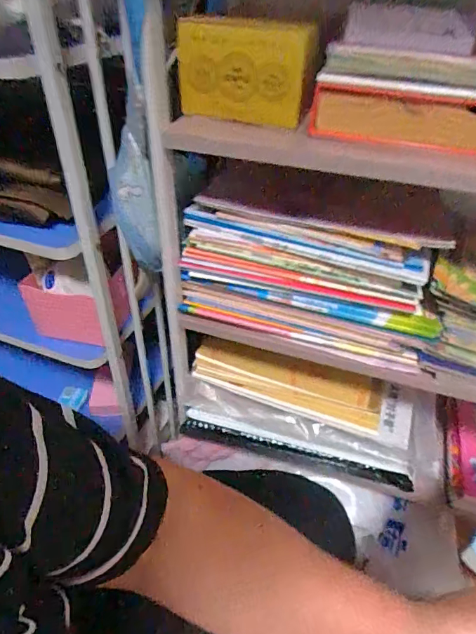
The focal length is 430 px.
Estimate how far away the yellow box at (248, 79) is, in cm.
37.8
